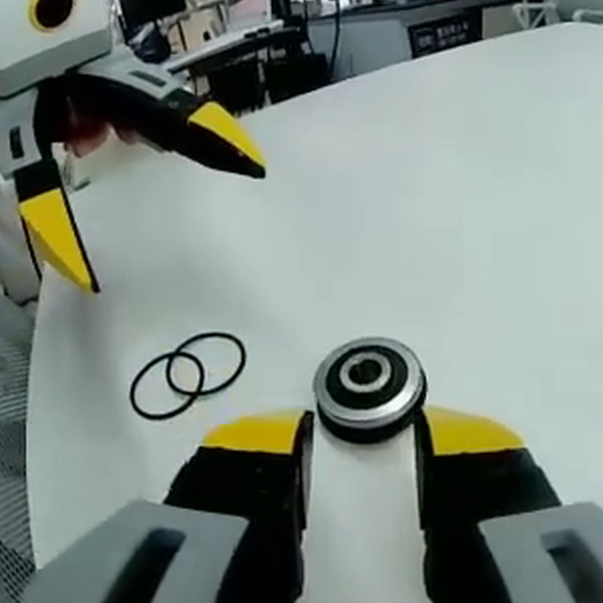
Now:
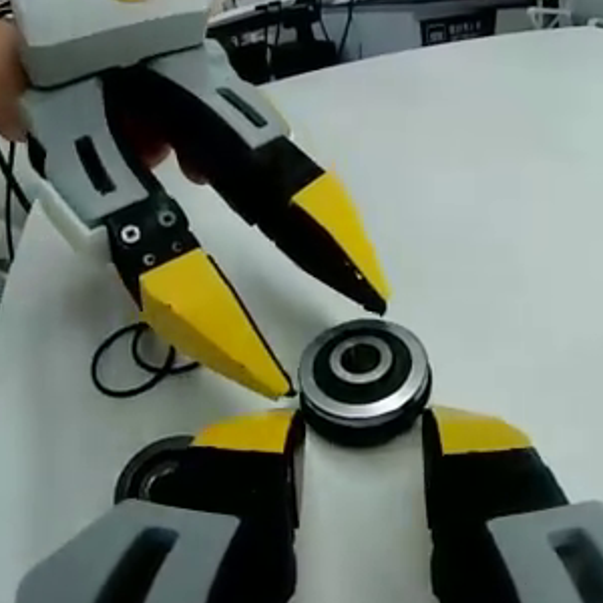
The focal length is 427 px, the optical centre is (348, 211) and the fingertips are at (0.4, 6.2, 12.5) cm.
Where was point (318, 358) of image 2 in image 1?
[330, 373]
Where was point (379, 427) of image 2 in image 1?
[380, 429]
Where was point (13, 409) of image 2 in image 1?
[59, 434]
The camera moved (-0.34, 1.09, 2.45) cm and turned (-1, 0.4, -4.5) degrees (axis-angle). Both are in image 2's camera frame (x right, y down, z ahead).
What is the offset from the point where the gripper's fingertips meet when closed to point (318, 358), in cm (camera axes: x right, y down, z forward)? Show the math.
In image 1: (330, 373)
Lens distortion: small
Without the rotation = (330, 373) rotated by (1, -0.4, 4.5) degrees = (315, 363)
Disparity in y = 363 − 358 = 5 px, too small to triangulate
Depth ≈ 13.3 cm
Right of the camera ≈ -1.0 cm
Down from the camera ≈ 4.8 cm
From the fingertips = (right, down, depth) − fingertips = (-1.0, 4.8, 13.3) − (0.4, 6.2, 12.5) = (-1.4, -1.4, 0.8) cm
Between the fingers? maybe
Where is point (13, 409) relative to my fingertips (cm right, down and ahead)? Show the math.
In image 1: (59, 434)
Lens distortion: too large to triangulate
Depth ≈ 13.5 cm
Right of the camera ≈ -15.5 cm
Down from the camera ≈ 9.1 cm
From the fingertips = (right, down, depth) − fingertips = (-15.5, 9.1, 13.5) − (0.4, 6.2, 12.5) = (-15.9, 2.9, 1.0) cm
Between the fingers? no
